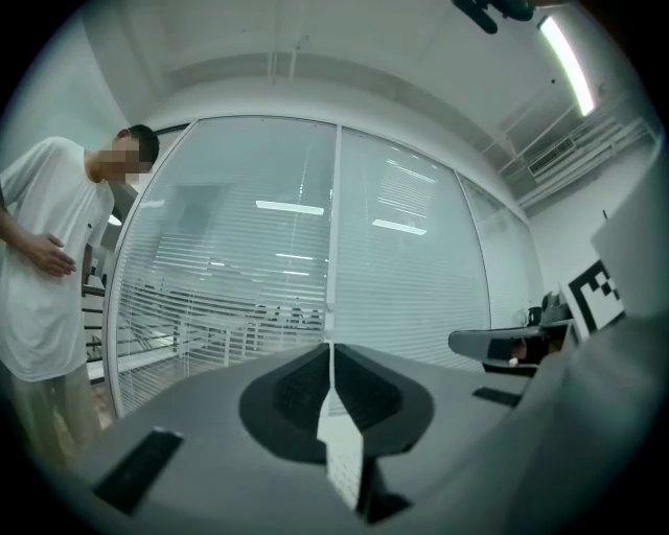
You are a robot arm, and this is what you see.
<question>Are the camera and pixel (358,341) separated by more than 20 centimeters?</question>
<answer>Yes</answer>
